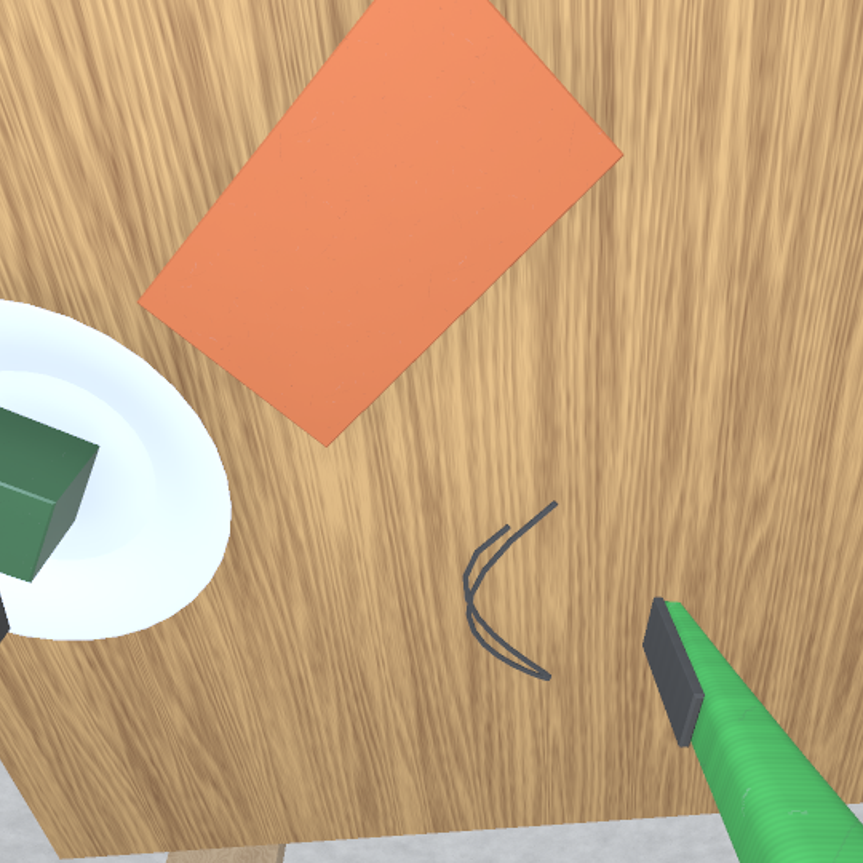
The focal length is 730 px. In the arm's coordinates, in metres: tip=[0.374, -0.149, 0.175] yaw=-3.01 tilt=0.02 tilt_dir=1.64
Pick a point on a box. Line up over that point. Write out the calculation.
Box: pixel (381, 208)
Spot straight below the gripper: (395, 209)
Offset right in the image ≈ -0.006 m
Offset up in the image ≈ 0.001 m
Image right, in the arm's axes = (cos(yaw), sin(yaw)) = (cos(-3.01), sin(-3.01)) = (-0.991, -0.131)
Image up, in the arm's axes = (-sin(yaw), cos(yaw)) = (0.131, -0.991)
Move = offset right · image right + offset up · image up = -0.006 · (-0.991, -0.131) + 0.001 · (0.131, -0.991) = (0.006, 0.000) m
Target = tip + move = (0.374, -0.149) + (0.006, 0.000) = (0.380, -0.149) m
Length of the move = √(0.006² + 0.000²) = 0.006 m
Lined up before moving (within 0.02 m)? 0.006 < 0.02, so yes
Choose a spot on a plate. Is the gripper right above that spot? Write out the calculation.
Plate: pixel (63, 384)
Spot straight below the gripper: (395, 209)
Offset right in the image ≈ -0.172 m
Offset up in the image ≈ -0.102 m
Image right, in the arm's axes = (cos(yaw), sin(yaw)) = (cos(-3.01), sin(-3.01)) = (-0.991, -0.131)
Image up, in the arm's axes = (-sin(yaw), cos(yaw)) = (0.131, -0.991)
Move = offset right · image right + offset up · image up = -0.172 · (-0.991, -0.131) + (-0.102) · (0.131, -0.991) = (0.157, 0.124) m
Target = tip + move = (0.374, -0.149) + (0.157, 0.124) = (0.531, -0.025) m
Length of the move = √(0.157² + 0.124²) = 0.200 m
Lined up (within 0.02 m)? 0.200 ≥ 0.02, so no
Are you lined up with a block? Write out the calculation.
Block: pixel (5, 493)
Spot straight below the gripper: (395, 209)
Offset right in the image ≈ -0.181 m
Offset up in the image ≈ -0.132 m
Image right, in the arm's axes = (cos(yaw), sin(yaw)) = (cos(-3.01), sin(-3.01)) = (-0.991, -0.131)
Image up, in the arm's axes = (-sin(yaw), cos(yaw)) = (0.131, -0.991)
Move = offset right · image right + offset up · image up = -0.181 · (-0.991, -0.131) + (-0.132) · (0.131, -0.991) = (0.162, 0.155) m
Target = tip + move = (0.374, -0.149) + (0.162, 0.155) = (0.536, 0.006) m
Length of the move = √(0.162² + 0.155²) = 0.224 m
Lined up (within 0.02 m)? 0.224 ≥ 0.02, so no
